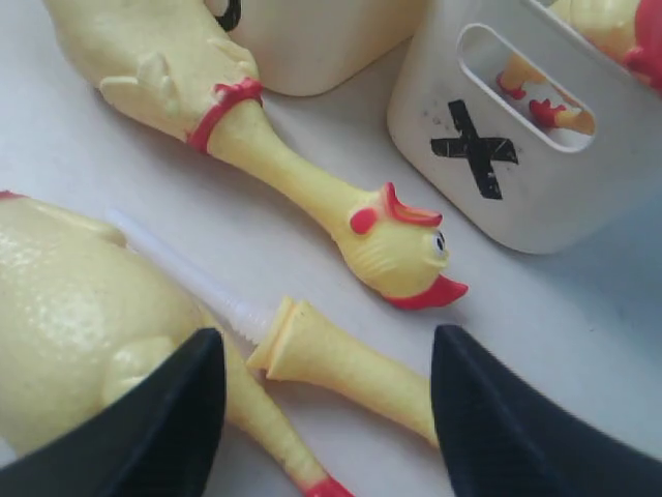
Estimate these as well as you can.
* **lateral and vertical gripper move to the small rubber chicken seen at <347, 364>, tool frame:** Right by 0.010 m, down by 0.068 m
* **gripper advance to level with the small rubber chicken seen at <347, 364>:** 0.094 m
